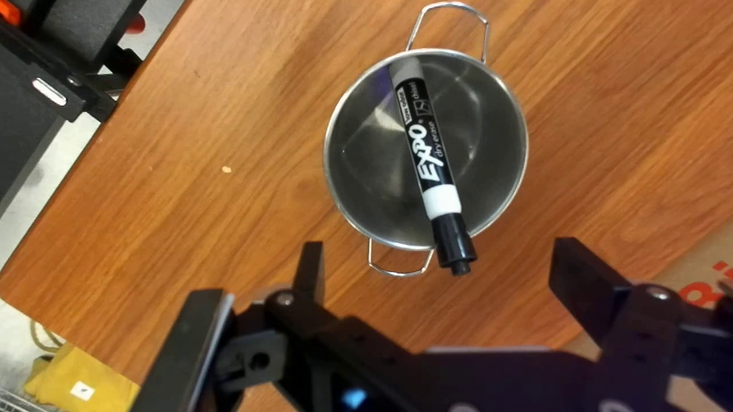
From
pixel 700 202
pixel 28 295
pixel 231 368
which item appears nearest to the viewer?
pixel 231 368

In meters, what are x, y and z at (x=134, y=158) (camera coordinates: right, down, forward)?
(-0.146, -0.031, 0.265)

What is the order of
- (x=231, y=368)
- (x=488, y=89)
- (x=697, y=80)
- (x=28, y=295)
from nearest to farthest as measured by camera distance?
(x=231, y=368), (x=488, y=89), (x=697, y=80), (x=28, y=295)

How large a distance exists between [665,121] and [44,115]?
394mm

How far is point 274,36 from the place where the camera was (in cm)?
24.1

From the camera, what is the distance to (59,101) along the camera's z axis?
0.231 meters

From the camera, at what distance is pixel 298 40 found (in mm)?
242

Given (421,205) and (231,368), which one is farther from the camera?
(421,205)

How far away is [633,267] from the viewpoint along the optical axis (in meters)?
0.284

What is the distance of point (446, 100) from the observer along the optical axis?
24.1 centimetres

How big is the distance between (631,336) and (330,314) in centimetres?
7.0

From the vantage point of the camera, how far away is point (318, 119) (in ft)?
0.839

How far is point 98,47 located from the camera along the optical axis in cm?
26.3

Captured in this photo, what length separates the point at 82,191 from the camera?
0.895ft

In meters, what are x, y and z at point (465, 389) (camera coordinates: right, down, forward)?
(0.018, 0.033, 0.076)

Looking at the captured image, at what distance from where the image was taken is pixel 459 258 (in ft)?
0.604

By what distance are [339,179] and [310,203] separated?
0.195ft

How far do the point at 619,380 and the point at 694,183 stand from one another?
25.1 centimetres

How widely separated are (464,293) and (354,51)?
0.176 m

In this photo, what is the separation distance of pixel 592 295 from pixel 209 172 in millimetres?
223

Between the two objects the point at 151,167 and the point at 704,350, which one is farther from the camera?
the point at 151,167

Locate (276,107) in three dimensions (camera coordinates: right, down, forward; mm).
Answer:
(-55, -60, 254)

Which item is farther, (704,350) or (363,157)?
(363,157)
